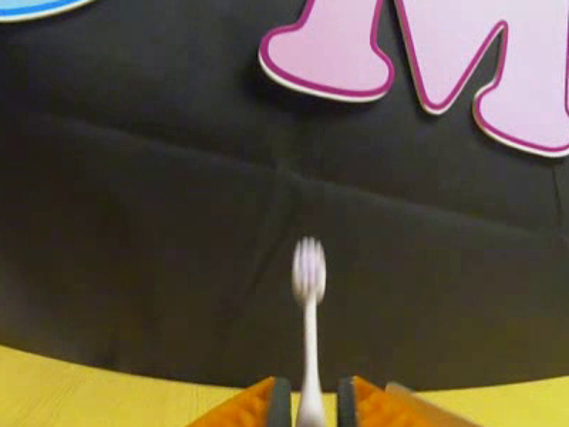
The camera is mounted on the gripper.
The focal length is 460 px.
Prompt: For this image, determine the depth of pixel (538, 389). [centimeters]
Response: 45.5

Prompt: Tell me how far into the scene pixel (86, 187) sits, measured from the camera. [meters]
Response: 0.350

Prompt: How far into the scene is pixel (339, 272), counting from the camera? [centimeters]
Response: 40.7

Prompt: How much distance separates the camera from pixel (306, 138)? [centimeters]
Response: 37.2

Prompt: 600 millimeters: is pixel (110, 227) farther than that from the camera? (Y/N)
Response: N

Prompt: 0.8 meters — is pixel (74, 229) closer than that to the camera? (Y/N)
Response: Y

